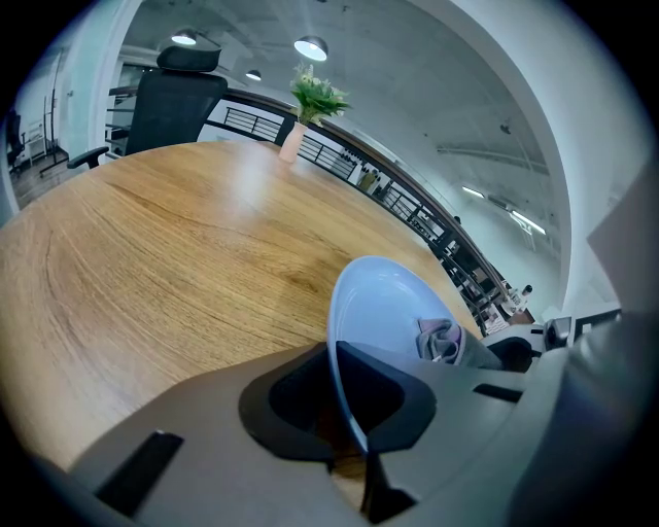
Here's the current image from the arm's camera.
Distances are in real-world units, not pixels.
The point at 316,189 is how far from the point at 408,235?
47.1cm
How far into the scene is the point at 275,250, counting from the camera?
16.2cm
From where this photo was taken, how far away is the point at 394,143?
411.5cm
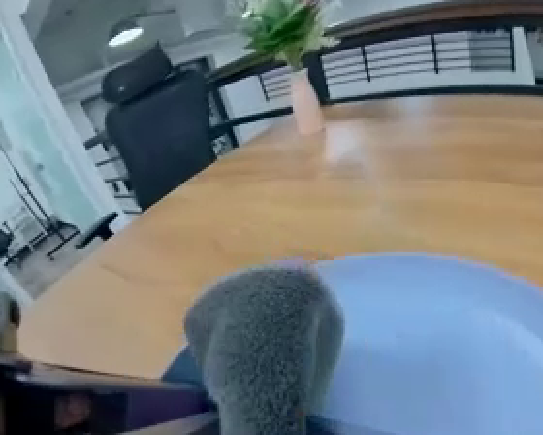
The point at 520,245 is how far from the point at 328,30?
84.8cm
How far into the scene is the point at 520,245, counting from the camera?
19.4cm
From where this photo was taken, how far away is the point at 241,26?
54.2cm
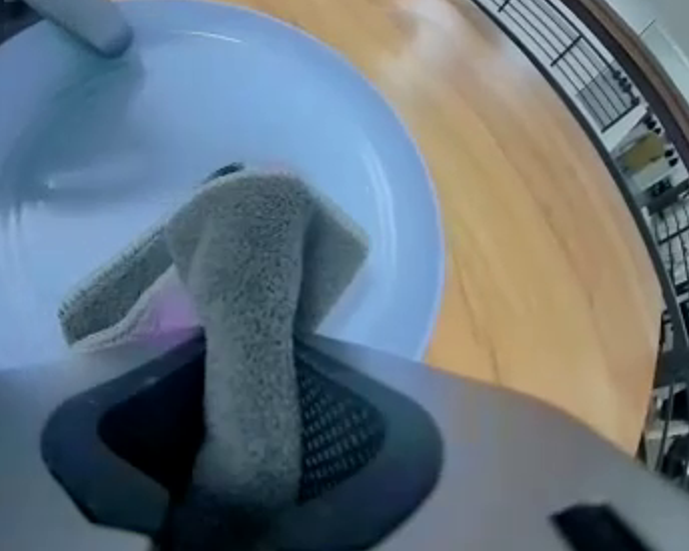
The point at 297,39 is how far from the point at 483,171?
20.4cm
How far into the scene is the point at 467,267, counting from the camera?
22.2cm
From where this photo was taken, how far away is the point at 499,69?
41.5cm
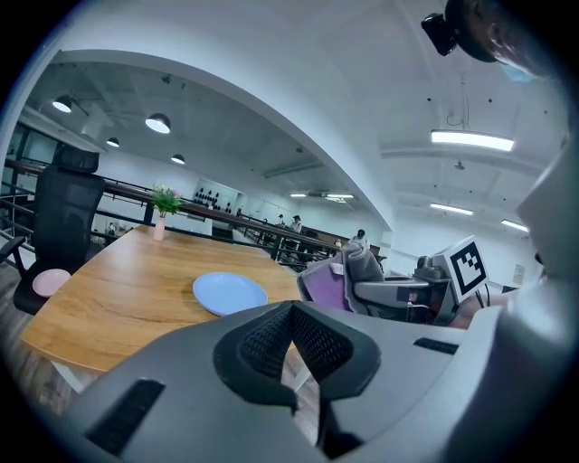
The point at 270,140 is how far from the point at 225,294?
416.3cm
How far into the scene is the point at 228,253, counting from the camera?
89.1cm
From where this photo was taken, how far away is the point at 270,140?
345.2cm
